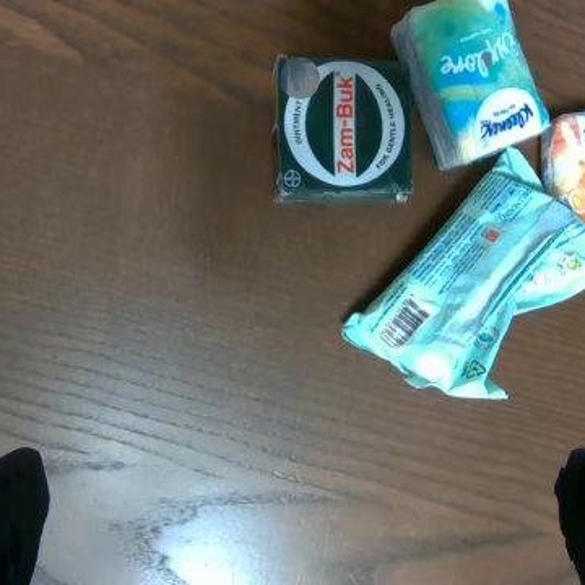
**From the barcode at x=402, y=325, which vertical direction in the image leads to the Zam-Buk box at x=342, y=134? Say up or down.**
up

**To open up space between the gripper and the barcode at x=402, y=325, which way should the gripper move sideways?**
left

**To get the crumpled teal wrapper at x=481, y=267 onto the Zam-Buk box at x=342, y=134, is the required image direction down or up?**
up

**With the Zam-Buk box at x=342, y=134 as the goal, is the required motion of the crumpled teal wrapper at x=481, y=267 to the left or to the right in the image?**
left

